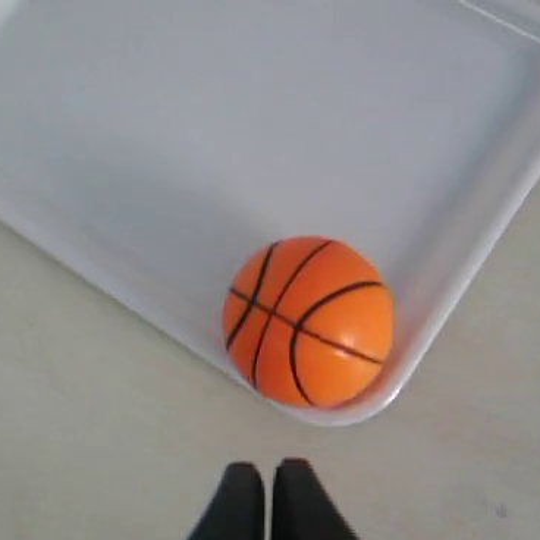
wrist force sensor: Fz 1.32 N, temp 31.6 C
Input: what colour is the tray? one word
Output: White
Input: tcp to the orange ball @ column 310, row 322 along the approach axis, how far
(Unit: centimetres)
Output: 10.5
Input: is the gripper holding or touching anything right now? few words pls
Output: No, nothing
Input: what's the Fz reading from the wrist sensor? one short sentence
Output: The wrist sensor reads an Fz of 1.32 N.
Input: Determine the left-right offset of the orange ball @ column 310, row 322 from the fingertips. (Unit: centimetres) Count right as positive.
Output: 1.4
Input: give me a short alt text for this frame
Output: Toy basketball in a tray corner
